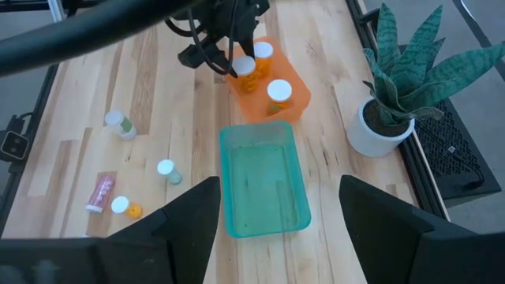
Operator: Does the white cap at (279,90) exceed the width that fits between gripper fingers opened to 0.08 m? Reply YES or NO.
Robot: NO
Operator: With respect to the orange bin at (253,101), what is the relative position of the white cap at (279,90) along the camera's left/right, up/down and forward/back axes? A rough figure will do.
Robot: right: 0.05 m; up: 0.01 m; back: 0.07 m
